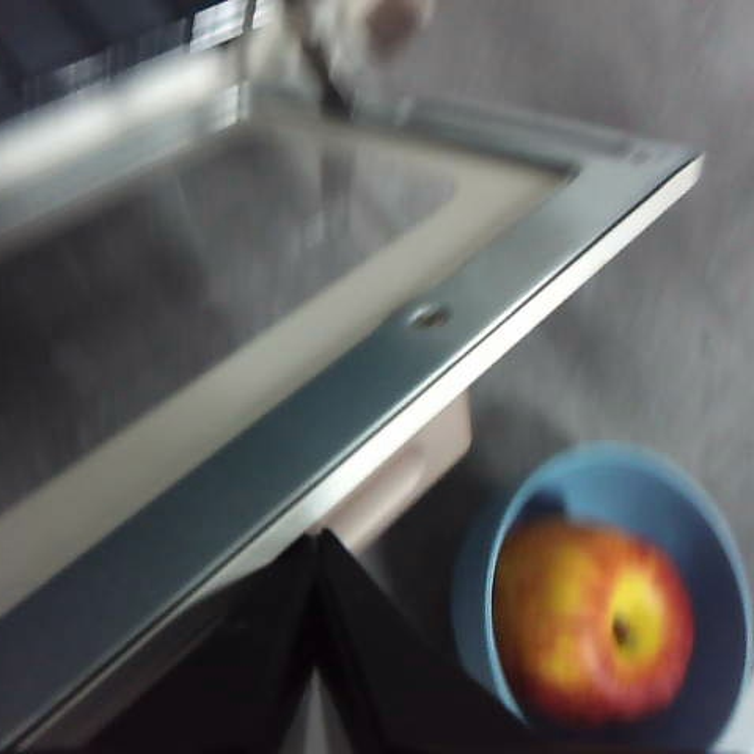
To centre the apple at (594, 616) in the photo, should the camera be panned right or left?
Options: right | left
right
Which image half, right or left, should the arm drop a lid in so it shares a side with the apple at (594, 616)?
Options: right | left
right
